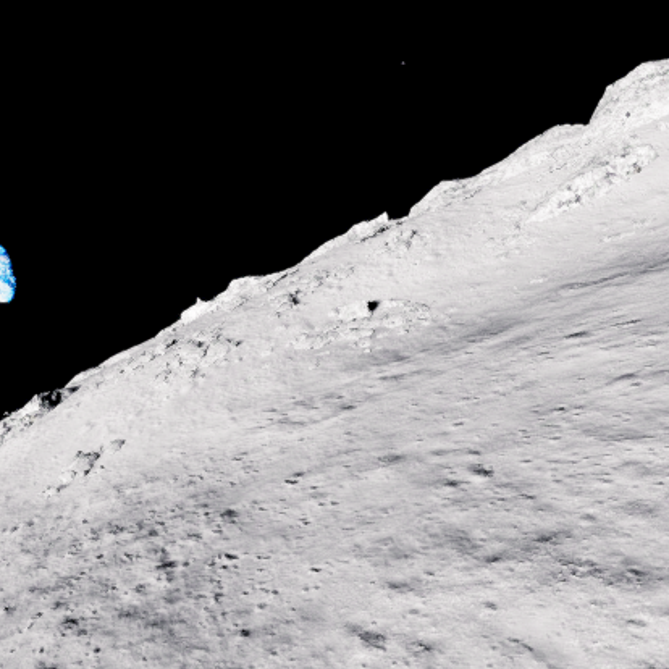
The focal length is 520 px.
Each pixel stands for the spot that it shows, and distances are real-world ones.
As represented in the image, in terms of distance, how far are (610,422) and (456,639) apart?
26.8ft

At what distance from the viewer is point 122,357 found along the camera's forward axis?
62.7 meters

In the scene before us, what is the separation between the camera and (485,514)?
1272 cm

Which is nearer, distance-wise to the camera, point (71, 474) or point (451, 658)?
point (451, 658)

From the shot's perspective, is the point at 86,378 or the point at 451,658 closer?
the point at 451,658

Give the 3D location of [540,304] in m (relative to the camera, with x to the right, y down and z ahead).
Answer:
(12.12, -1.69, 29.43)

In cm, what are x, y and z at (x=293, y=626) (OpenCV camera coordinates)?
(-99, 703, 1183)

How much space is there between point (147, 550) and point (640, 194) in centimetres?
4212

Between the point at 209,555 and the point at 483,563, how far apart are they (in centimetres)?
972

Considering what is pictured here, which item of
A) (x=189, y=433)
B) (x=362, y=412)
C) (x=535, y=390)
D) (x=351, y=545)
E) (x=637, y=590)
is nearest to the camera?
(x=637, y=590)

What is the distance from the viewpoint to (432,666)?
29.8ft

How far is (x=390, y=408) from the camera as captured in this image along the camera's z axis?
23.1 m

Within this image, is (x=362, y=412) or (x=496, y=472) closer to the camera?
(x=496, y=472)

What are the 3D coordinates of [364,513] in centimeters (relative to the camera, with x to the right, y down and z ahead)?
(93, 549, 1524)

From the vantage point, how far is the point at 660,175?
135 ft

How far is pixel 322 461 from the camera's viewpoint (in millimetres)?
20437

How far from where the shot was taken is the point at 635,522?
1023 centimetres

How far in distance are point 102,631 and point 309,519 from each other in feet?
21.7

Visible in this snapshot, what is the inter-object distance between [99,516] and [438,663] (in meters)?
22.4

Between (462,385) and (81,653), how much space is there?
16.1m

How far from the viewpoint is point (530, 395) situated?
17974 millimetres

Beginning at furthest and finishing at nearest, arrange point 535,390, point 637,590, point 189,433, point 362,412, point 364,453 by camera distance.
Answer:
point 189,433 > point 362,412 > point 364,453 > point 535,390 > point 637,590

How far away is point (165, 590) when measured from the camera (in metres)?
15.9
